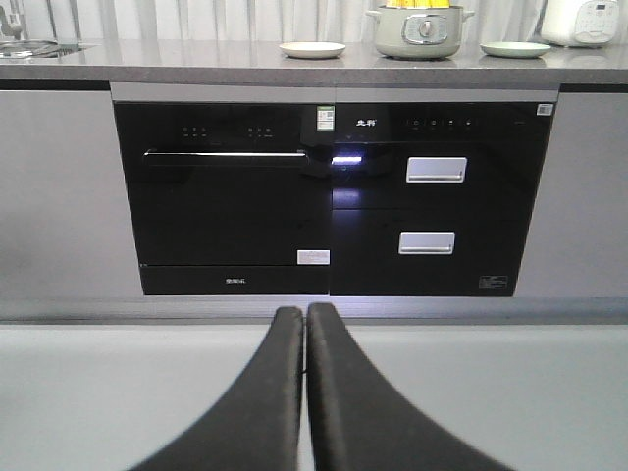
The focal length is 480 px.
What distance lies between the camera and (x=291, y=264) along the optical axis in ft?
4.907

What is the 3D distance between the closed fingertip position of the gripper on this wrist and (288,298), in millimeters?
1451

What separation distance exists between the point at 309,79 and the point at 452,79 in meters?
0.365

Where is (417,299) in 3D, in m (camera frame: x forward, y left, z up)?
(1.566, -0.368, -0.270)

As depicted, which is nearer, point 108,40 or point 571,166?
point 571,166

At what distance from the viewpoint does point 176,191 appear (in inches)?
54.27

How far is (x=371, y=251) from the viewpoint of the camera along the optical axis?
1.481m

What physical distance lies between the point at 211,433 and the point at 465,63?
139.3 cm

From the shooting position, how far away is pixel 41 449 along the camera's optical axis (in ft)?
3.759

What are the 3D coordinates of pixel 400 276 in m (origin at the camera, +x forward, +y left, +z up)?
(1.523, -0.306, -0.189)

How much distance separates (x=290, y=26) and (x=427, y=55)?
0.655 m

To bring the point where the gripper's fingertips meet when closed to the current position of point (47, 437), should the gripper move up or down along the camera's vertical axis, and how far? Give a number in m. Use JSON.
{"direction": "down", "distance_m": 0.503}

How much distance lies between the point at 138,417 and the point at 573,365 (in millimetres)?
1211

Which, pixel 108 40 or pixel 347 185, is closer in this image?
pixel 347 185

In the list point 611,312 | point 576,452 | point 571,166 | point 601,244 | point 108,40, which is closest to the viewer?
point 576,452

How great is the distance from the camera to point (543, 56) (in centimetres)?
143.4

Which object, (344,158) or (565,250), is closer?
(344,158)

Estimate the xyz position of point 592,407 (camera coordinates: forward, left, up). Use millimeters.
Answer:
(1277, -753, -500)

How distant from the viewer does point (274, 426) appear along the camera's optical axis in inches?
2.70

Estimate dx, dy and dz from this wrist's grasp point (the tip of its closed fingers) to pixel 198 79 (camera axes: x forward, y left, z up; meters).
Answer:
(1.126, 0.267, 0.378)

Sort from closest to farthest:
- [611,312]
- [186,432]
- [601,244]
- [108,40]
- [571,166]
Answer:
[186,432]
[571,166]
[601,244]
[611,312]
[108,40]

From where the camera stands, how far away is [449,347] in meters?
1.485

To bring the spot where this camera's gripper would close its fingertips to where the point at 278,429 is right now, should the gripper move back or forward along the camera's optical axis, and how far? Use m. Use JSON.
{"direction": "back", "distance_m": 0.053}

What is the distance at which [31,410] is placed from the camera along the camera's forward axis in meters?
1.254

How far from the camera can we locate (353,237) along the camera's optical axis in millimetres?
1459

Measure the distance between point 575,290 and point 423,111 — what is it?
2.586ft

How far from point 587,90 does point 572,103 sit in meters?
0.045
